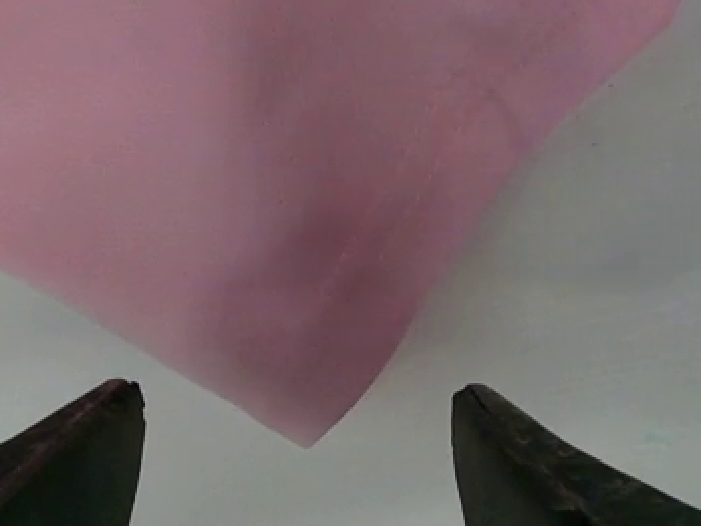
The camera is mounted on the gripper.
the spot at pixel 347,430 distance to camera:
203mm.
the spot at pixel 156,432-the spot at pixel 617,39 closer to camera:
The spot at pixel 617,39.
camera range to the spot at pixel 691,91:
143mm.
